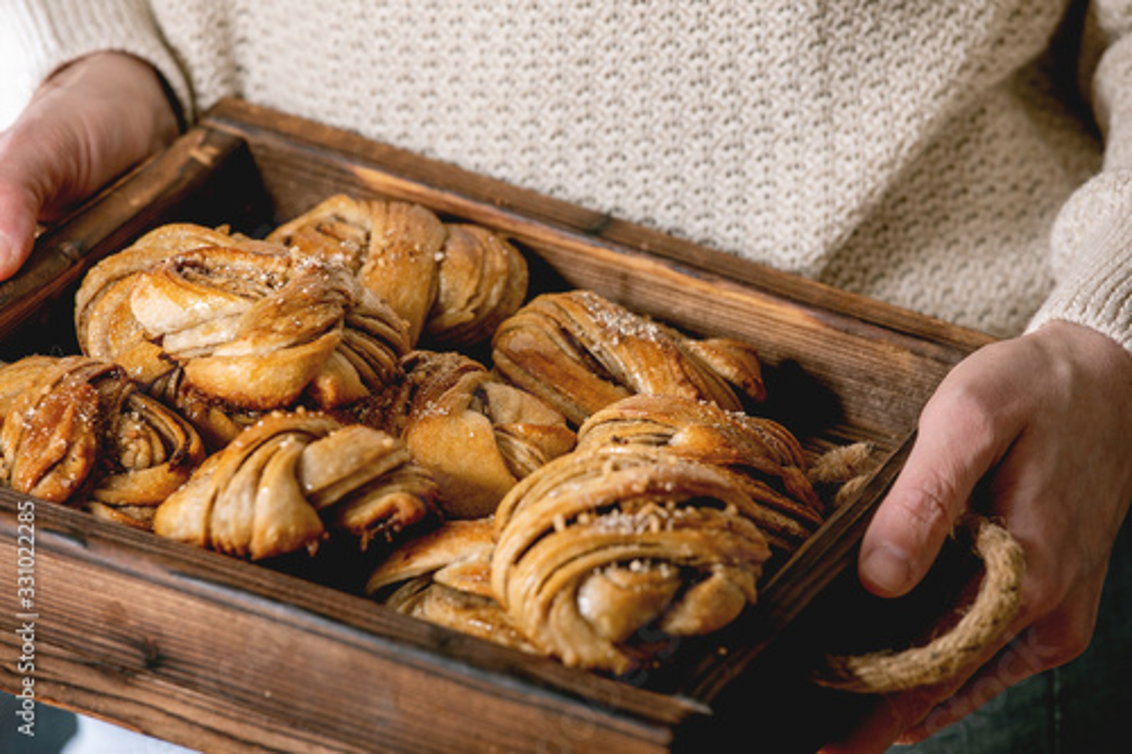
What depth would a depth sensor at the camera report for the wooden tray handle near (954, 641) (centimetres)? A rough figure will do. 50 centimeters
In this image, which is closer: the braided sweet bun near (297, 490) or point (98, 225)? The braided sweet bun near (297, 490)
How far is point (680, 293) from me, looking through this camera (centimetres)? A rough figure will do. 70 centimeters
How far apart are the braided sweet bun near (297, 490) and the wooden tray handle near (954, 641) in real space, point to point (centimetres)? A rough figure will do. 21 centimeters
